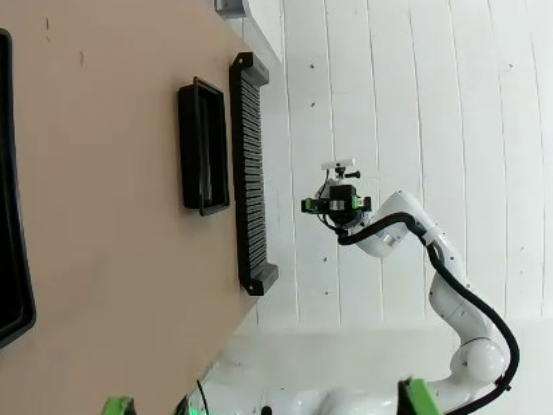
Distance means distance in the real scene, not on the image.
Say how far the point at [288, 173] is from the point at [419, 319].
Answer: 0.86 meters.
What is the depth value of the point at [277, 143]?
Answer: 2.12 meters.
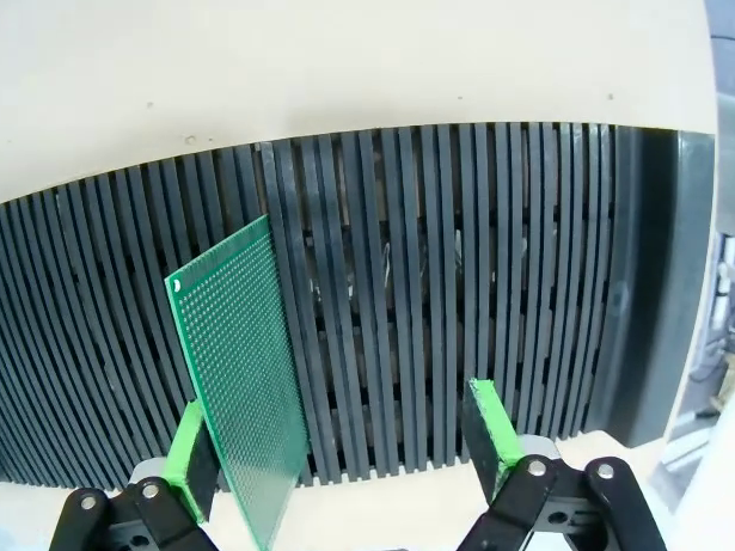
Say how far the upright BCB seen at [237, 373] is from the point at [550, 418].
Answer: 0.18 meters.
What is the depth value of the point at [397, 310]?
Answer: 0.19 meters.
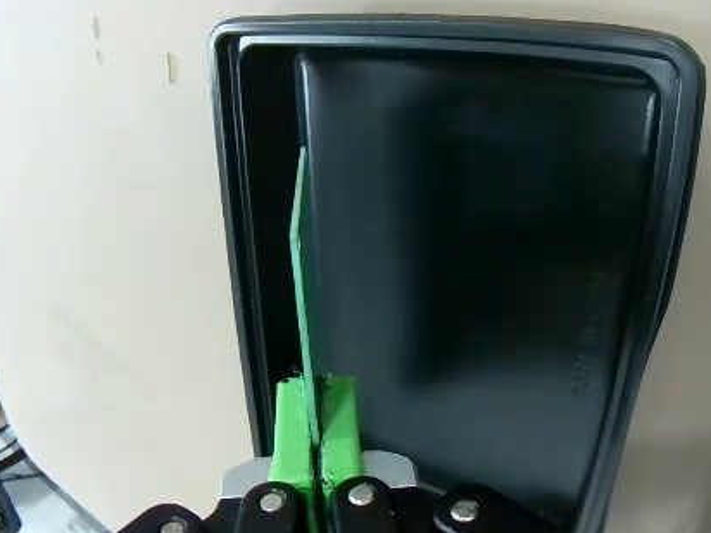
Say how far the point at [57, 221] is from the point at [125, 138].
Answer: 0.10 meters.
What is the depth value of the point at [57, 221]?
Answer: 0.34 meters.
